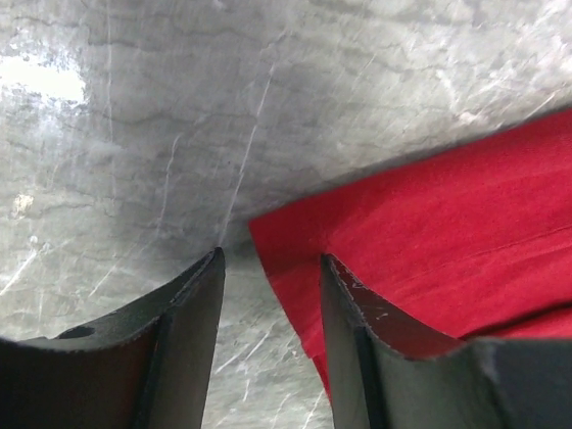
(1) In three-dimensional space, how far apart are the point at <257, 389> and the point at <157, 372>, in centimeters? No need to be exact.
Solution: 15
(2) Estimate how far from the lens the point at <556, 6> is. (in centimeters) No need to be exact.
Solution: 13
(3) How far does the camera sit from the point at <331, 31>, in centimeters? No need to be exact.
Solution: 11
(4) In the actual world, the point at <556, 6> is how far from the point at <331, 31>, in centimeters? No need to be exact.
Solution: 8
(5) i need the depth for the point at <277, 9>
(in centimeters) No need to be exact.
Solution: 11
(6) what is distance of the point at <464, 306> to the camera
(in centimeters) No need to be exact.
Solution: 21
